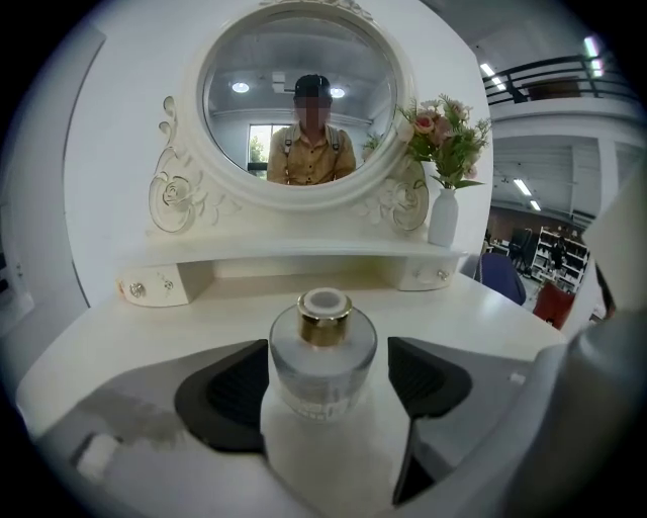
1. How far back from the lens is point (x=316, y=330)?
0.075m
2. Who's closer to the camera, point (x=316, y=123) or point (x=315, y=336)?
point (x=315, y=336)
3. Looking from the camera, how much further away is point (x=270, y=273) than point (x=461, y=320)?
0.115m
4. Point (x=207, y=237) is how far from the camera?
0.270m
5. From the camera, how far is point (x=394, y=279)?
0.288m
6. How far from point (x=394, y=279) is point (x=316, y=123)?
0.910m
